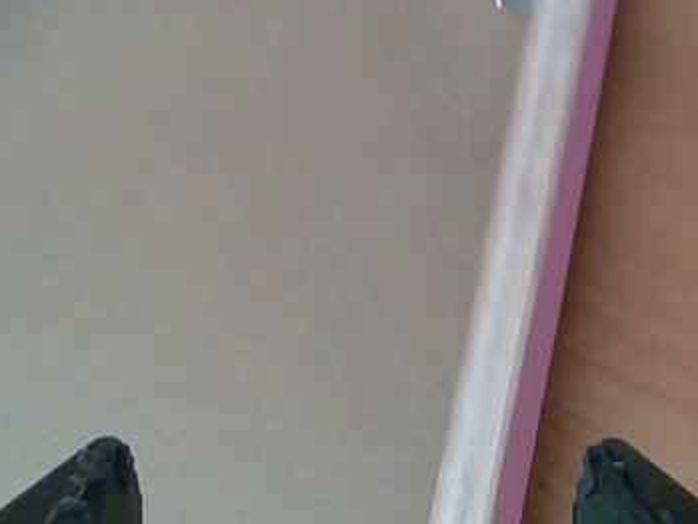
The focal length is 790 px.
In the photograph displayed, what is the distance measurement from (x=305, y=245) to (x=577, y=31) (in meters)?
0.106

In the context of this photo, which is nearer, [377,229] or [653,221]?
[653,221]

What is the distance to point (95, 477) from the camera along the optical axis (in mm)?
83

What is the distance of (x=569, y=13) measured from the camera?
0.215 m

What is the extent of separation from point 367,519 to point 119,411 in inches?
4.32

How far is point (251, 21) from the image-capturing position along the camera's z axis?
28.2cm

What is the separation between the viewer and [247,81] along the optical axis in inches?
10.98

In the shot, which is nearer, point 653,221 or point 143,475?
point 653,221

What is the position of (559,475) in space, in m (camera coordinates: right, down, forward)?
(0.054, 0.054, 0.205)

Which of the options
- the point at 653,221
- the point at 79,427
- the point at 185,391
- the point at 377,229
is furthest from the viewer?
the point at 79,427

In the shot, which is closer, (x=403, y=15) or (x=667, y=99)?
(x=667, y=99)

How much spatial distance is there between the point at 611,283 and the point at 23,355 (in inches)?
9.45

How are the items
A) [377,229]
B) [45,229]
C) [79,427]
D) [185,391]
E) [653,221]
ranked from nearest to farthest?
[653,221]
[377,229]
[185,391]
[79,427]
[45,229]

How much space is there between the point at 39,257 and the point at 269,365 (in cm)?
13.2

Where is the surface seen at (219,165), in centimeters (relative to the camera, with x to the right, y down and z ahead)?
(-4.7, -3.5, 28.1)

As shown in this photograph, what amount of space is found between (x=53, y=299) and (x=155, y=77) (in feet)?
0.328

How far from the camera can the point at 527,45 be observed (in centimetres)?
22.2

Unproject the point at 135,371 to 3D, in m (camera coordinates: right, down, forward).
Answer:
(-0.079, 0.040, 0.290)

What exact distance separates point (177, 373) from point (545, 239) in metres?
0.141

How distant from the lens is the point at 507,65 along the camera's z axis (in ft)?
0.739

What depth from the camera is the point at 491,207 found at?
0.730 feet

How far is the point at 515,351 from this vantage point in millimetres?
205

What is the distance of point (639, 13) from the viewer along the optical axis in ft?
0.682
